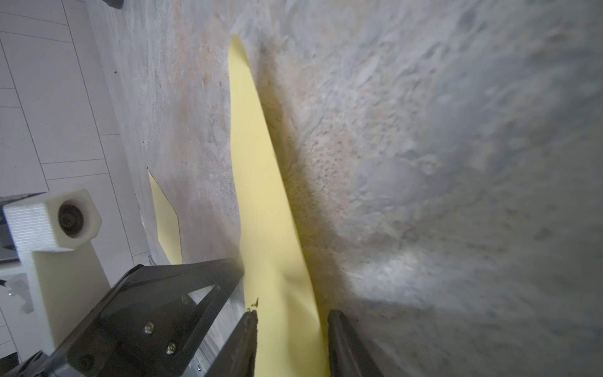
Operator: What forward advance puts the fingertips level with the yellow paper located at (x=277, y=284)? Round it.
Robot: Roughly 3cm.
